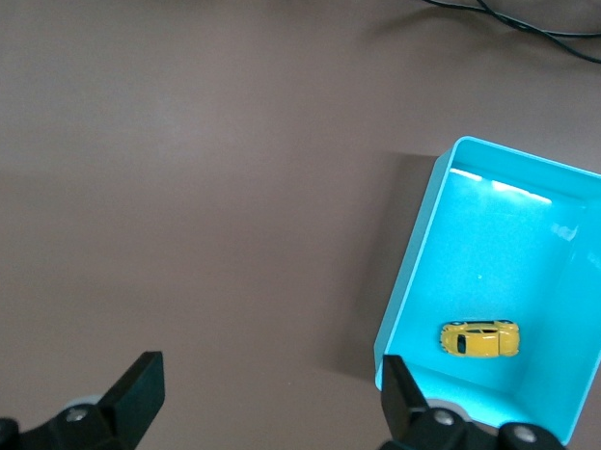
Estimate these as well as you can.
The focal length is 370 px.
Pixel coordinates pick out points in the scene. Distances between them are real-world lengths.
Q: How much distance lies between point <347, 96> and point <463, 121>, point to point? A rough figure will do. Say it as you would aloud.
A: seventeen centimetres
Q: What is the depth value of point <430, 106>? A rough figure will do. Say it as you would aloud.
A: fifty-two centimetres
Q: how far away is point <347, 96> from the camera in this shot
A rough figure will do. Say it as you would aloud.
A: fifty-three centimetres
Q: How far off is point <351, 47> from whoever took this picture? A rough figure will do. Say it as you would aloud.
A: fifty-three centimetres
